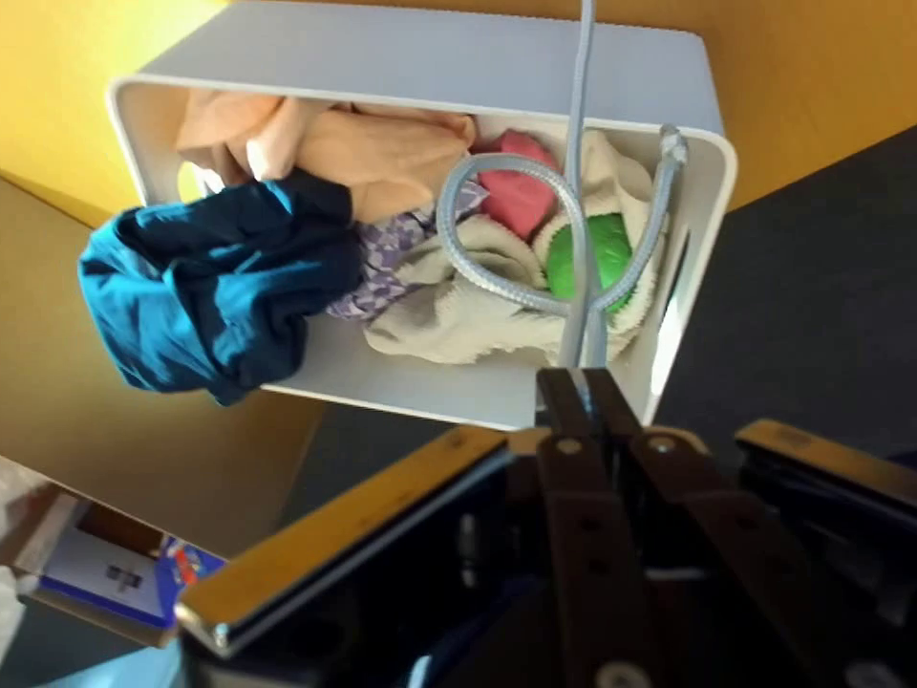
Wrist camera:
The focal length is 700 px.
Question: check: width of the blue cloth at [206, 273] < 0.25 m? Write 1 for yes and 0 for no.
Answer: 1

